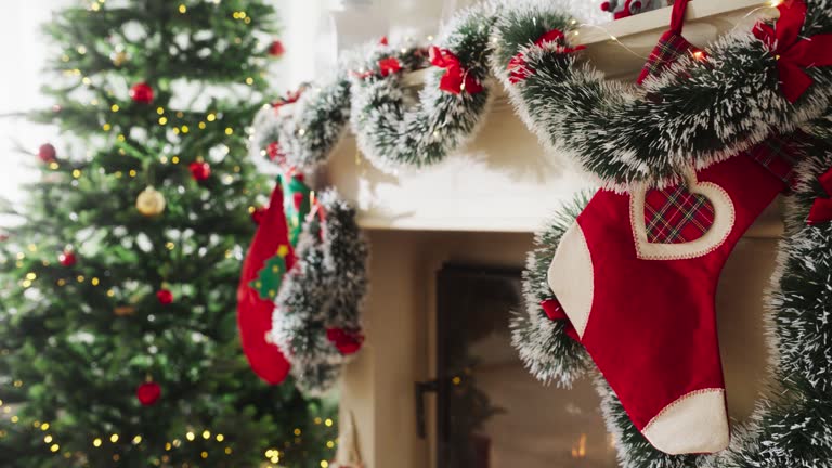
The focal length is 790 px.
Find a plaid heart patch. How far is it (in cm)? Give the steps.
Position in the image: (676, 215)
Edges: (645, 216), (713, 213)
Size in pixels = √((713 - 645)² + (216 - 213)²) = 68 px
Real size ≈ 7.8 cm
Depth = focal length × real size / size in pixels = 790 × 7.8 / 68 = 90.6 cm
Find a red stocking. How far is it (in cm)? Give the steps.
Position in the image: (664, 290)
Edges: (636, 427), (690, 176)
Size in pixels = √((690 - 636)² + (427 - 176)²) = 257 px
Real size ≈ 29.1 cm
Depth = focal length × real size / size in pixels = 790 × 29.1 / 257 = 89.5 cm
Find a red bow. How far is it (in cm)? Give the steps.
Position in the image: (522, 66)
Edges: (508, 75), (564, 37)
Size in pixels = √((564 - 508)² + (75 - 37)²) = 68 px
Real size ≈ 8.0 cm
Depth = focal length × real size / size in pixels = 790 × 8.0 / 68 = 92.9 cm
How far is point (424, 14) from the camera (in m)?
1.23
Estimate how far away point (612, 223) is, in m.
0.92
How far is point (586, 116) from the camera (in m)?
0.87
